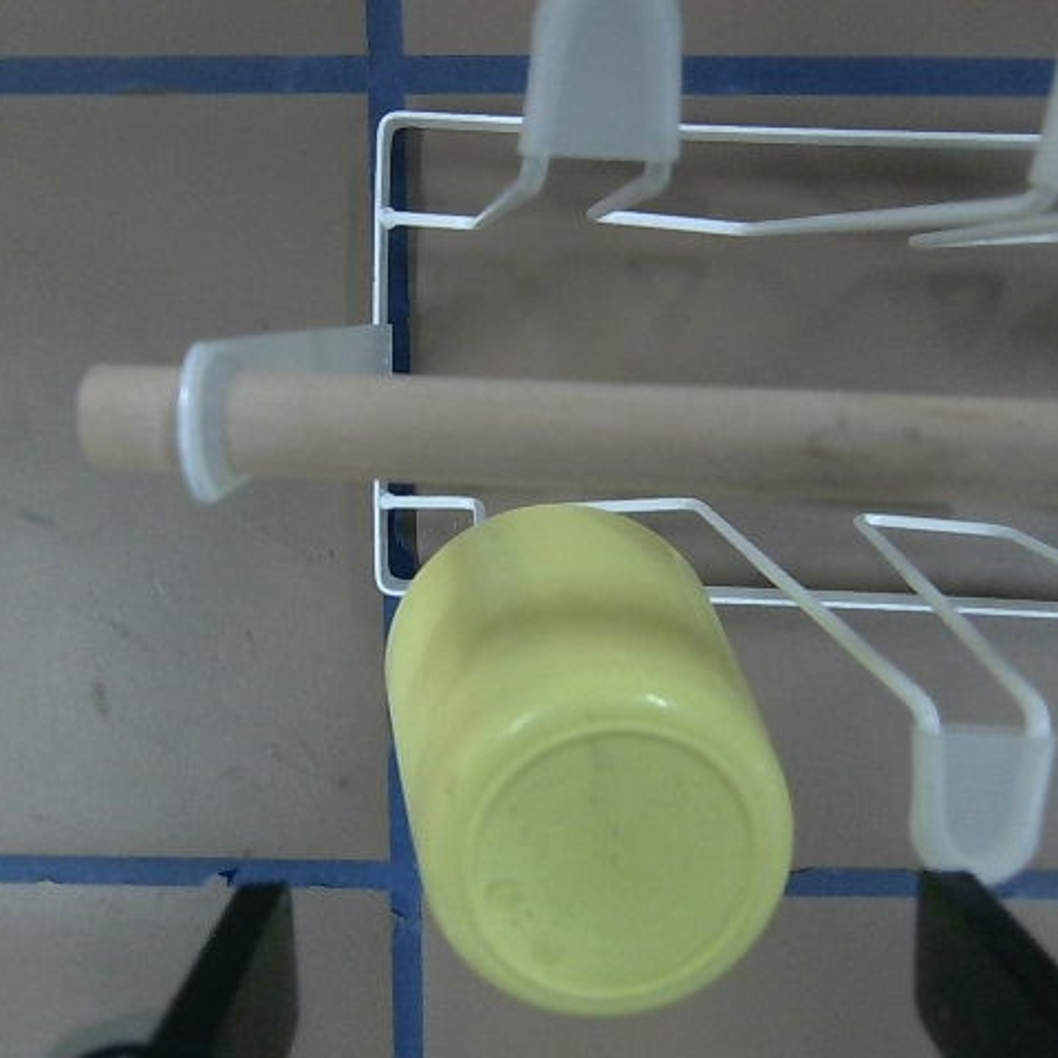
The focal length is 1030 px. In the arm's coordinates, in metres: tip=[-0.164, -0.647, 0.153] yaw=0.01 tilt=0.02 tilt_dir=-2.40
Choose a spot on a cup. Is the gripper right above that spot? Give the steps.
Cup: at (585, 763)
Going straight down, the gripper lands at: (597, 898)
Gap right in the picture ~ -0.003 m
Gap up in the picture ~ 0.026 m
Picture right, in the arm's axes = (cos(yaw), sin(yaw)) = (cos(0.01), sin(0.01)) = (1.000, 0.010)
Picture up, in the arm's axes = (-sin(yaw), cos(yaw)) = (-0.010, 1.000)
Move = gap right * picture right + gap up * picture up = -0.003 * (1.000, 0.010) + 0.026 * (-0.010, 1.000) = (-0.003, 0.026) m
New position = tip + move = (-0.164, -0.647) + (-0.003, 0.026) = (-0.167, -0.621) m
Distance to move = sqrt((-0.003)**2 + 0.026**2) = 0.026 m
Lined up (within 0.02 m)? 0.026 >= 0.02, so no
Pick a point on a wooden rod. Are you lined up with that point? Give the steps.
Wooden rod: at (695, 437)
Going straight down, the gripper lands at: (597, 898)
Gap right in the picture ~ 0.011 m
Gap up in the picture ~ 0.073 m
Picture right, in the arm's axes = (cos(yaw), sin(yaw)) = (cos(0.01), sin(0.01)) = (1.000, 0.010)
Picture up, in the arm's axes = (-sin(yaw), cos(yaw)) = (-0.010, 1.000)
Move = gap right * picture right + gap up * picture up = 0.011 * (1.000, 0.010) + 0.073 * (-0.010, 1.000) = (0.010, 0.073) m
New position = tip + move = (-0.164, -0.647) + (0.010, 0.073) = (-0.154, -0.574) m
Distance to move = sqrt(0.010**2 + 0.073**2) = 0.074 m
Lined up (within 0.02 m)? 0.074 >= 0.02, so no
